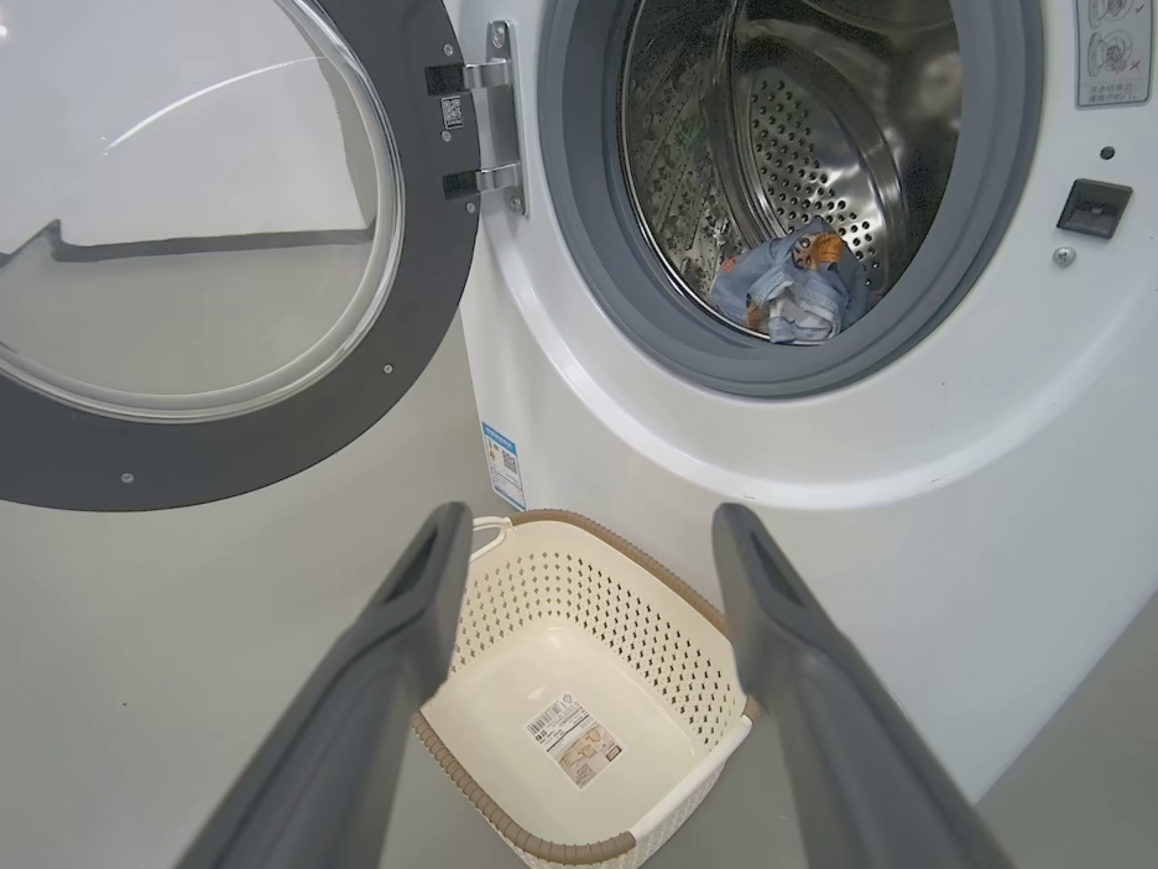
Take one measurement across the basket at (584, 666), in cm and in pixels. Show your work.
Actual size ≈ 23.3 cm
Edges: (483, 817), (655, 562)
Size in pixels = √((655 − 483)² + (817 − 562)²) = 308 px
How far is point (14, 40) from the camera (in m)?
0.292
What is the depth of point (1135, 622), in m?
0.287
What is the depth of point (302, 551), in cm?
72.8
